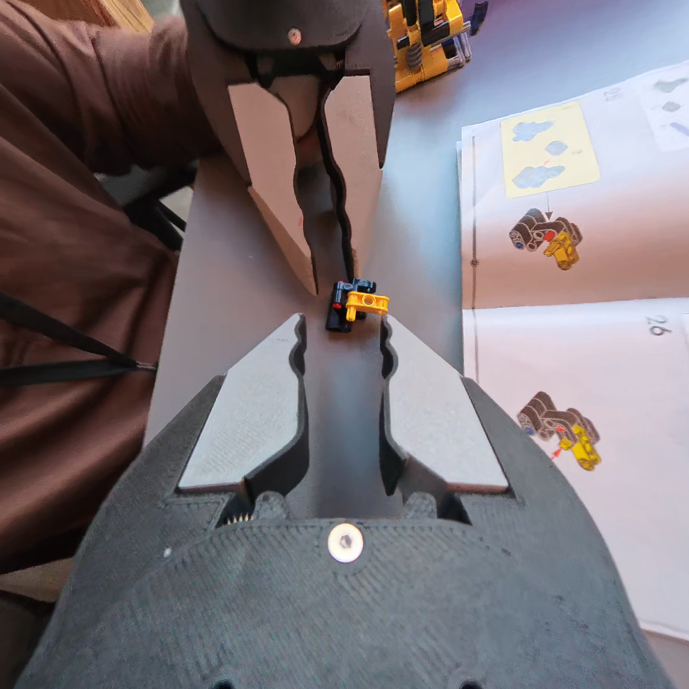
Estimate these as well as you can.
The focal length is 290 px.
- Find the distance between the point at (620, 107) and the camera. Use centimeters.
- 13.6 cm.
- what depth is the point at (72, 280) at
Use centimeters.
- 23.9 cm.
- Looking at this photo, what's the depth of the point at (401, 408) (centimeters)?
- 8.2 cm.
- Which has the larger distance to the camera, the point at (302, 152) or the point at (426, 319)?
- The point at (302, 152).
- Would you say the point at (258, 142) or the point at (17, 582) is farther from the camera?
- The point at (17, 582).
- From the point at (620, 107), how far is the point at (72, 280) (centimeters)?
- 37.4 cm.
